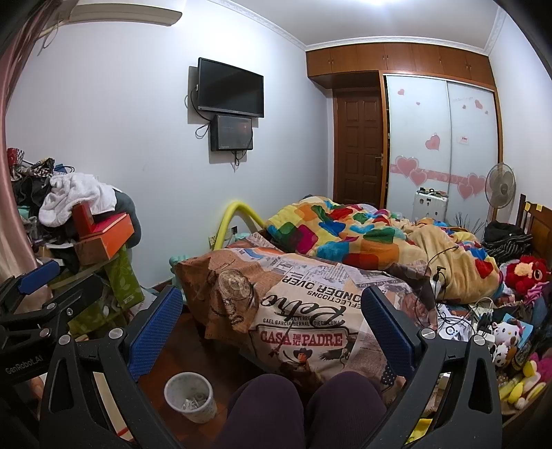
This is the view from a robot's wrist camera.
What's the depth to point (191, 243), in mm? About 1540 millimeters
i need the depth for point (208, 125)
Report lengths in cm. About 142.9 centimeters
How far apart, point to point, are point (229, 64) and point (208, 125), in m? About 0.633 meters
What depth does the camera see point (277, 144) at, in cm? About 210.7 centimeters
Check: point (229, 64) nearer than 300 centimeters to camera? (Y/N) Y
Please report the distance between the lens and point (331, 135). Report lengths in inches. About 119.6 inches
